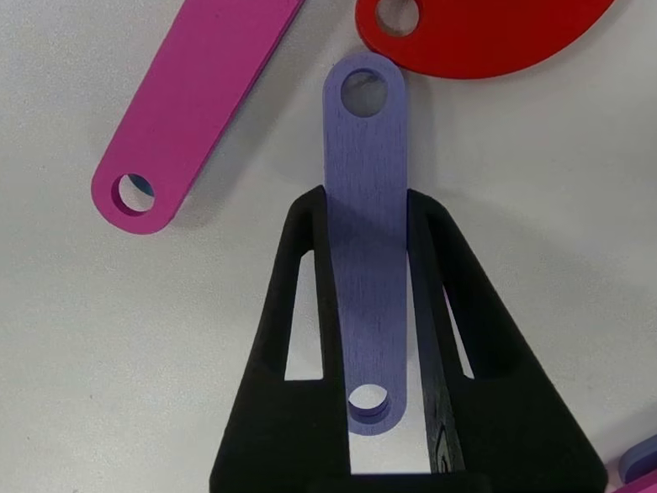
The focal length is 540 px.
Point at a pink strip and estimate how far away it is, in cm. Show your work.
Pixel: (217, 75)
Endpoints: (164, 39), (250, 90)
Size in pixels = sqrt((250 - 164)^2 + (90 - 39)^2) = 100 px
Actual size ≈ 2.0 cm
Depth = focal length * actual size / size in pixels = 540 * 2.0 / 100 = 10.8 cm
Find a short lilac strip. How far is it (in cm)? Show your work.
Pixel: (366, 140)
Endpoints: (365, 50), (366, 435)
Size in pixels = sqrt((366 - 365)^2 + (435 - 50)^2) = 385 px
Actual size ≈ 9.0 cm
Depth = focal length * actual size / size in pixels = 540 * 9.0 / 385 = 12.6 cm
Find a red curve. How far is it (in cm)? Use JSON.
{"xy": [511, 10], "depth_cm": 11.1}
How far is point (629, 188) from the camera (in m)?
0.128
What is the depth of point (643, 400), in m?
0.146
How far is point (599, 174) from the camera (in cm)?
12.8
